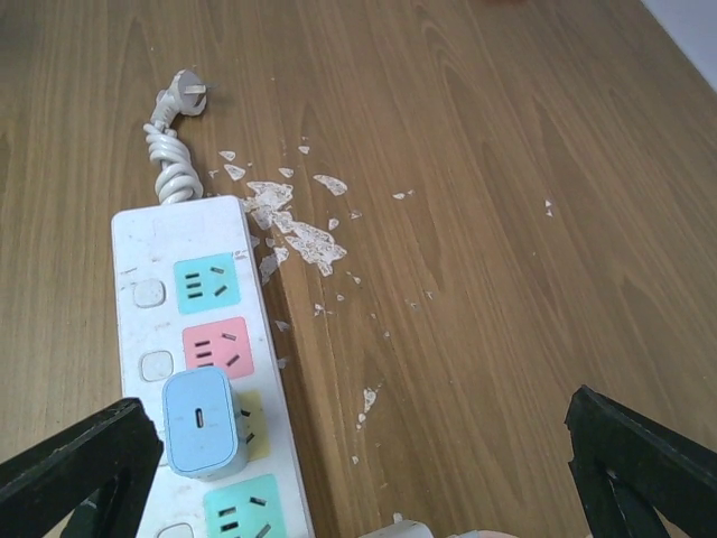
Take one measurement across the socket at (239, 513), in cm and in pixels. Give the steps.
True size ≈ 3.4 cm
Endpoints: (206, 520), (280, 505)
Size in pixels = √((280 − 206)² + (520 − 505)²) = 76 px
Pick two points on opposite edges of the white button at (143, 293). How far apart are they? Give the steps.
True size ≈ 1.7 cm
Endpoints: (133, 296), (164, 290)
Size in pixels = √((164 − 133)² + (296 − 290)²) = 32 px
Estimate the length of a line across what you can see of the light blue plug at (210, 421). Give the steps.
True size ≈ 2.9 cm
Endpoints: (165, 430), (239, 417)
Size in pixels = √((239 − 165)² + (430 − 417)²) = 75 px
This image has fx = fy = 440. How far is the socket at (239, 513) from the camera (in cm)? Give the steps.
Depth = focal length × true size / size in pixels = 440 × 3.4 / 76 = 19.7 cm
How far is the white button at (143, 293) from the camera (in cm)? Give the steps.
Depth = focal length × true size / size in pixels = 440 × 1.7 / 32 = 23.4 cm
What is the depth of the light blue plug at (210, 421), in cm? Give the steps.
Depth = focal length × true size / size in pixels = 440 × 2.9 / 75 = 17.0 cm
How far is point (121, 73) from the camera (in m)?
0.358
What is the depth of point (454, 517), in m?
0.240
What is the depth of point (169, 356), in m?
0.230
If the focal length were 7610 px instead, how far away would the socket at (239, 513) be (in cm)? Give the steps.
Depth = focal length × true size / size in pixels = 7610 × 3.4 / 76 = 340.4 cm
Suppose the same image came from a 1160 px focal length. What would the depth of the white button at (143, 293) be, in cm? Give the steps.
Depth = focal length × true size / size in pixels = 1160 × 1.7 / 32 = 61.6 cm
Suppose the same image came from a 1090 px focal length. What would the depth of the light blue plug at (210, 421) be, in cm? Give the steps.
Depth = focal length × true size / size in pixels = 1090 × 2.9 / 75 = 42.1 cm
